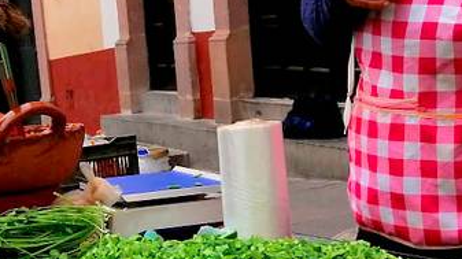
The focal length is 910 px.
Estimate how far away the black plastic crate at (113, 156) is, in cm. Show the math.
Edge pixels: (80, 158), (139, 158)
Actual size ≈ 27.4 cm
Apparent size = 139 - 80 = 59 px
Depth = focal length · actual size / apparent size = 910 · 27.4 / 59 = 422.6 cm
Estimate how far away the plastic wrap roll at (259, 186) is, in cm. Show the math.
Edge pixels: (251, 119), (260, 238)
Actual size ≈ 28.3 cm
Apparent size = √((260 - 251)² + (238 - 119)²) = 119 px
Depth = focal length · actual size / apparent size = 910 · 28.3 / 119 = 216.4 cm
